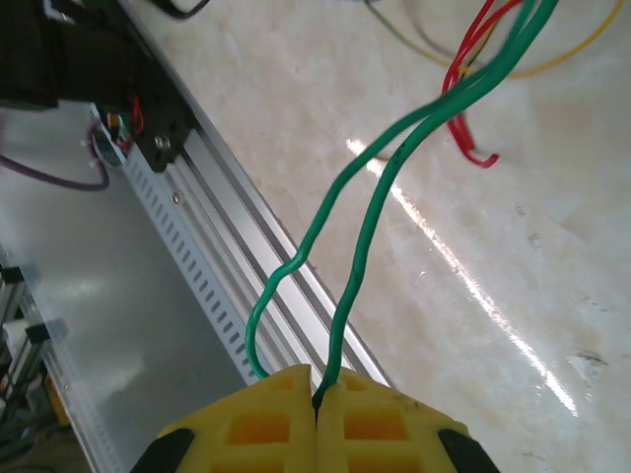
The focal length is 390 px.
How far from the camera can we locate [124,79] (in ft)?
1.08

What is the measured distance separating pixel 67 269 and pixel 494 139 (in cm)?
55.2

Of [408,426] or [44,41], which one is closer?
[408,426]

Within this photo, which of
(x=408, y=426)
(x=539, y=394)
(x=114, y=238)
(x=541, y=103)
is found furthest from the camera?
(x=114, y=238)

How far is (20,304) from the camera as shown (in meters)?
0.69

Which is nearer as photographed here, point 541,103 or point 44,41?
point 541,103

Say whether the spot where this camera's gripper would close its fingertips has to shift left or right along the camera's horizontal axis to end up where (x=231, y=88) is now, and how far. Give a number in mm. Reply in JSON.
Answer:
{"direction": "left", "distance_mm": 64}

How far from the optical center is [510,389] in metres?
0.20

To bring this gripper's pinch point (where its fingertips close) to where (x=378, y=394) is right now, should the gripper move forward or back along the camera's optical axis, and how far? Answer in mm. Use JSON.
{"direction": "back", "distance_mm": 18}

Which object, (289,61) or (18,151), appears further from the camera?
(18,151)

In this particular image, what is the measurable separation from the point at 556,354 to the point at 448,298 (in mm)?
57

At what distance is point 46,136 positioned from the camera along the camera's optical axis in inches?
19.74

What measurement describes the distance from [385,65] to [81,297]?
495mm

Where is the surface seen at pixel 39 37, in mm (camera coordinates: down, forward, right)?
(-140, 266, -191)

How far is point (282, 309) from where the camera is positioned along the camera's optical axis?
0.965ft

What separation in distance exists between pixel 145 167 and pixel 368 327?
0.27 meters

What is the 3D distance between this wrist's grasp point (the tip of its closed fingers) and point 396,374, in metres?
0.17

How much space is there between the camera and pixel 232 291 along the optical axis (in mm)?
326

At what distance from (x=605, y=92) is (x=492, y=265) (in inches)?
3.54

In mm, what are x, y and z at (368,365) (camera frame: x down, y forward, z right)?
(82, 255, 35)

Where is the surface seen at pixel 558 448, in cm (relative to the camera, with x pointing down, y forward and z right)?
(10.6, 19.5, 12.3)

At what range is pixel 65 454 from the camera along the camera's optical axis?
74.5 centimetres

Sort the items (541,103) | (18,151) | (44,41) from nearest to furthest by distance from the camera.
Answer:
1. (541,103)
2. (44,41)
3. (18,151)

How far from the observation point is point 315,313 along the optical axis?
0.27 m

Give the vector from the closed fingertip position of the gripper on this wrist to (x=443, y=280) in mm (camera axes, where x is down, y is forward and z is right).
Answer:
(-13, 123, 71)

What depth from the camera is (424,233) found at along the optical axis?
0.22 m

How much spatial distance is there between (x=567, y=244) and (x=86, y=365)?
0.60 m
